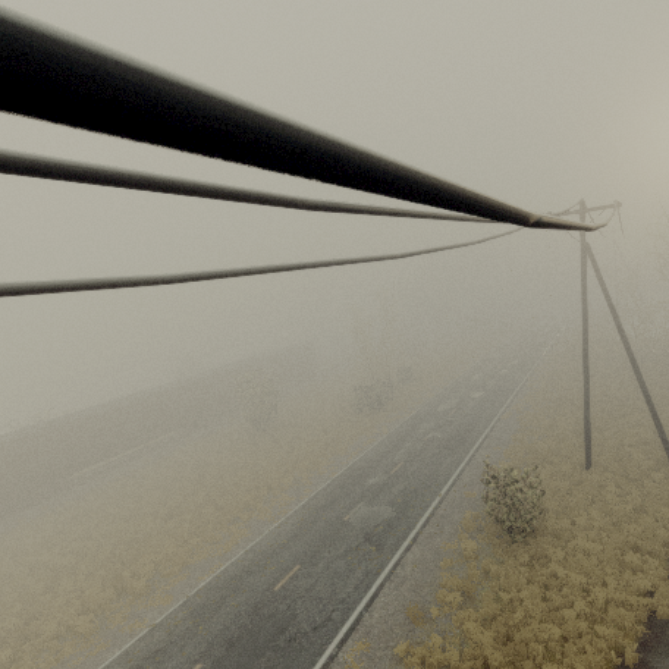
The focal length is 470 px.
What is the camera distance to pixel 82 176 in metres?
1.78

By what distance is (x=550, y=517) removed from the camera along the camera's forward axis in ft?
56.9

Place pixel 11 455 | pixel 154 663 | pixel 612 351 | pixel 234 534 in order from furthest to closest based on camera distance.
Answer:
1. pixel 612 351
2. pixel 11 455
3. pixel 234 534
4. pixel 154 663

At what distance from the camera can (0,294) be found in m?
2.74

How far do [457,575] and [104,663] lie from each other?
39.0 ft

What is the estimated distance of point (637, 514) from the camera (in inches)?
658

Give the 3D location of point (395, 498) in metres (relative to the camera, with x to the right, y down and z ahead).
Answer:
(3.02, 8.06, 22.05)

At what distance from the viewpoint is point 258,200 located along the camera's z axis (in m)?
2.51

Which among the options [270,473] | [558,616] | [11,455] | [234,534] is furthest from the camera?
[11,455]

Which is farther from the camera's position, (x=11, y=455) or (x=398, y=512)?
(x=11, y=455)

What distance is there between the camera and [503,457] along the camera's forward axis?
24.7 metres

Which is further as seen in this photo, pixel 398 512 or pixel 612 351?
pixel 612 351

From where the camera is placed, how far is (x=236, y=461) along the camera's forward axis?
112ft

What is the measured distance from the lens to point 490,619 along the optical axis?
13.1 metres

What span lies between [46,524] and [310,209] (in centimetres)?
3356

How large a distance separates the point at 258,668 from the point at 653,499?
630 inches

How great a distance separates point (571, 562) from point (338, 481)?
549 inches

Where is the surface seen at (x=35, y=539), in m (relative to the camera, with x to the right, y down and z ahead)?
(-16.95, 11.89, 27.75)

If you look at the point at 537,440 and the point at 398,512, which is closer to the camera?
the point at 398,512

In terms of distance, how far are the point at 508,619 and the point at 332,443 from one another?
2183 centimetres
